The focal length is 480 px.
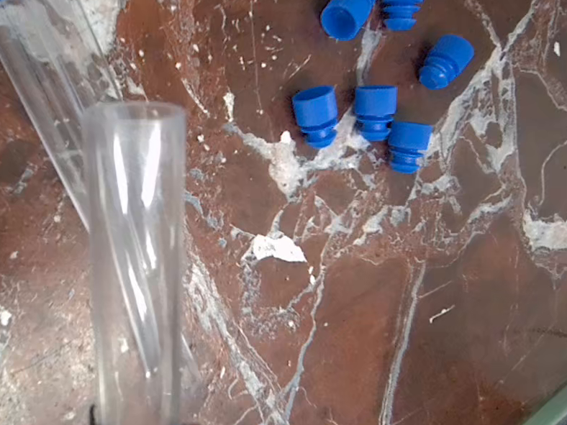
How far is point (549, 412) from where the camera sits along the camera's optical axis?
34.1 centimetres

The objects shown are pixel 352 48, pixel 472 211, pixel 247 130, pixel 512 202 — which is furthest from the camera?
pixel 512 202

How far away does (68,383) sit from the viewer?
0.507 ft

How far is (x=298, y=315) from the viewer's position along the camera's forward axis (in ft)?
0.707

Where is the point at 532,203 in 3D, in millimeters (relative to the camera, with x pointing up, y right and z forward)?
(6, 126, 311)

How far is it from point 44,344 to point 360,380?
0.484ft

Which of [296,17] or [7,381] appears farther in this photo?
[296,17]

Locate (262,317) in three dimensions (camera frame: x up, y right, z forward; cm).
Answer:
(-3.9, -1.1, 20.4)

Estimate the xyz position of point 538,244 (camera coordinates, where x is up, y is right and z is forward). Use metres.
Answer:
(-0.015, 0.131, 0.318)

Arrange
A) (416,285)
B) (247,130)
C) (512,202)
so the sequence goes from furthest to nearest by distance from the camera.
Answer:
(512,202) > (416,285) > (247,130)

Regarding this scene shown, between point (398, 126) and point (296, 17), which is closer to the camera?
point (296, 17)

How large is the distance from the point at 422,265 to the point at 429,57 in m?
0.091

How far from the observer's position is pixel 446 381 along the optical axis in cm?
28.1

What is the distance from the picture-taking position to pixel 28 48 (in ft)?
0.434

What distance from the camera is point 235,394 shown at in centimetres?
20.0

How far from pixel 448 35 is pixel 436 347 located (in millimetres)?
139

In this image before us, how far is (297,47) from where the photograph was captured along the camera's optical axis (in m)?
0.200

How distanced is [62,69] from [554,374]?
32.3cm

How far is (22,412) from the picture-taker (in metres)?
0.146

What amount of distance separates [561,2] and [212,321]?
0.837 ft

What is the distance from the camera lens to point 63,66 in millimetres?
140

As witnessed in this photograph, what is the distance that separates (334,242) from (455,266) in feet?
0.264

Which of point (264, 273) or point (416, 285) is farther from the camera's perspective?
point (416, 285)
